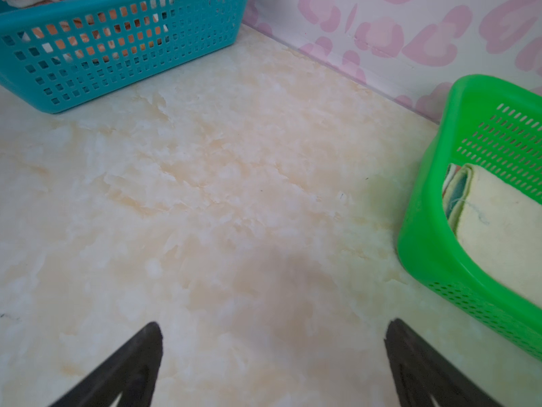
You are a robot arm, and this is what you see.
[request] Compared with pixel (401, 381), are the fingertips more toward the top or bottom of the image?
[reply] top
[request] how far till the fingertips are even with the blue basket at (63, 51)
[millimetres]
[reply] about 194 millimetres
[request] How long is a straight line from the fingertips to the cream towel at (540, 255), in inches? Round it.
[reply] about 12 inches
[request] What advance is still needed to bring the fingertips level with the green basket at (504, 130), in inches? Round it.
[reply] about 9 inches
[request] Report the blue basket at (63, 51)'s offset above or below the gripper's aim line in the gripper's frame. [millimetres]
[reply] up: 111 millimetres
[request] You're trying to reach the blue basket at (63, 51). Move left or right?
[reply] left
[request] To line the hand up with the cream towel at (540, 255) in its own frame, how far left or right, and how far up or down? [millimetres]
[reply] right: 267 millimetres and down: 57 millimetres
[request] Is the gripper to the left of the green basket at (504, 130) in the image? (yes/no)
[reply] yes
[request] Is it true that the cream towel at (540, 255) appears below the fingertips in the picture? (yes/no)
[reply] no
